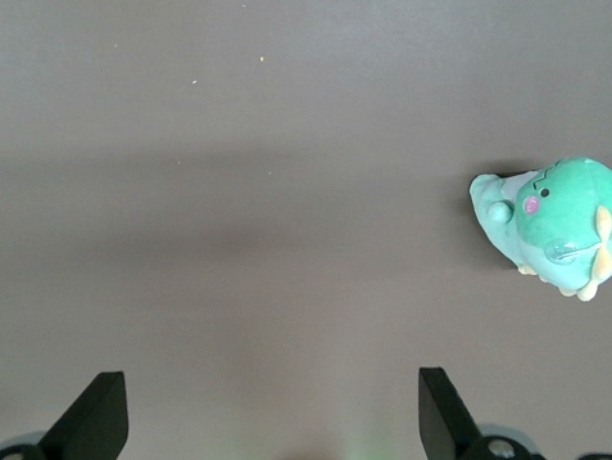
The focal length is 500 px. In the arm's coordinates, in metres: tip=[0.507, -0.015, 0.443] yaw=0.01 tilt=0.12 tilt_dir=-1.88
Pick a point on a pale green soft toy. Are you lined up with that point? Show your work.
Pale green soft toy: at (561, 220)
Spot straight below the gripper: (306, 163)
Error right in the picture ≈ 0.231 m
Error up in the picture ≈ -0.026 m
Picture right, in the arm's axes = (cos(yaw), sin(yaw)) = (cos(0.01), sin(0.01)) = (1.000, 0.010)
Picture up, in the arm's axes = (-sin(yaw), cos(yaw)) = (-0.010, 1.000)
Move = error right × picture right + error up × picture up = 0.231 × (1.000, 0.010) + (-0.026) × (-0.010, 1.000) = (0.231, -0.024) m
Goal = tip + move = (0.507, -0.015) + (0.231, -0.024) = (0.738, -0.039) m
Length of the move = √(0.231² + (-0.024)²) = 0.232 m
Lined up (within 0.02 m)? 0.232 ≥ 0.02, so no
